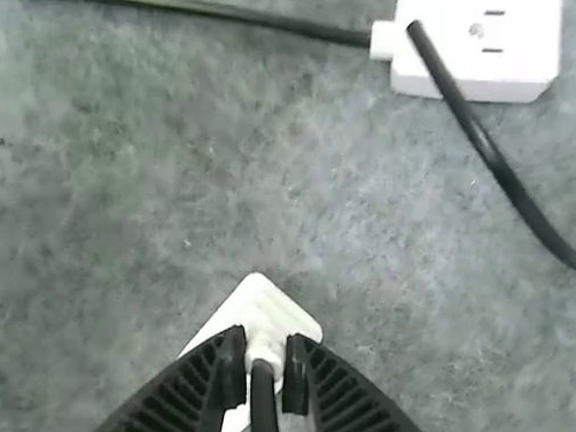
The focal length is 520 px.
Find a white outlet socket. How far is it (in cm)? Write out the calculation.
Location: (483, 43)
Edge pixels: (372, 45), (561, 45)
Apparent span = 561 - 372 = 189 px
Real span ≈ 5.7 cm
Depth = focal length × real span / apparent span = 520 × 5.7 / 189 = 15.7 cm
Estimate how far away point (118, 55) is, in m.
0.170
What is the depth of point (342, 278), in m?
0.175
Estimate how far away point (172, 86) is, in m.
0.171
